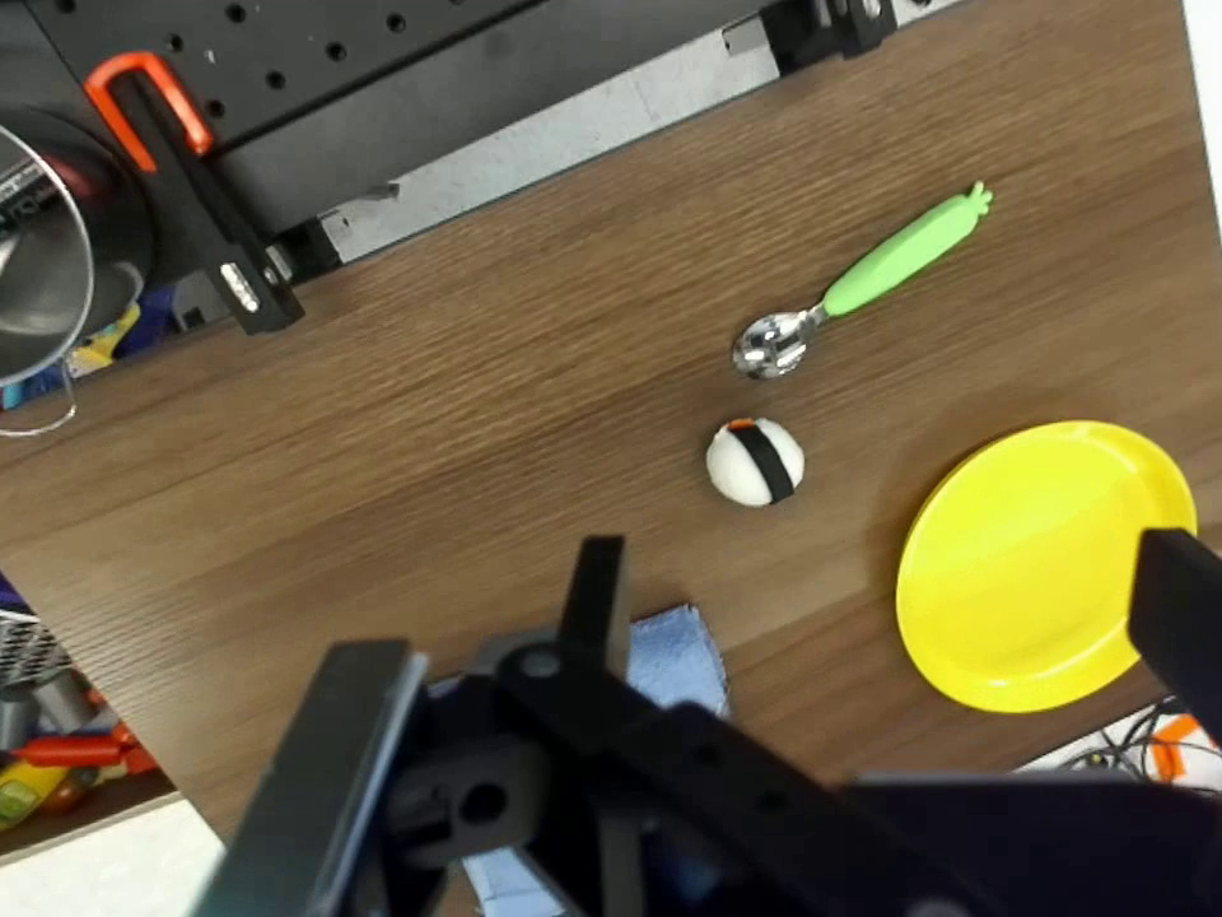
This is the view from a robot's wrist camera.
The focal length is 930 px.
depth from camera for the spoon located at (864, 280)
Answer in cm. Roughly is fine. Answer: 45
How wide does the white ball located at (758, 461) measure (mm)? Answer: 49
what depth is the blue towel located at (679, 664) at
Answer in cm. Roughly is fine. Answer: 49
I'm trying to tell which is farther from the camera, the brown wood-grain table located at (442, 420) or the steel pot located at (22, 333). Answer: brown wood-grain table
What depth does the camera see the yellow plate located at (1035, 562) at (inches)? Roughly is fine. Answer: 21
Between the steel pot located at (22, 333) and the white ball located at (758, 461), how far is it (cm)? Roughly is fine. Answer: 30
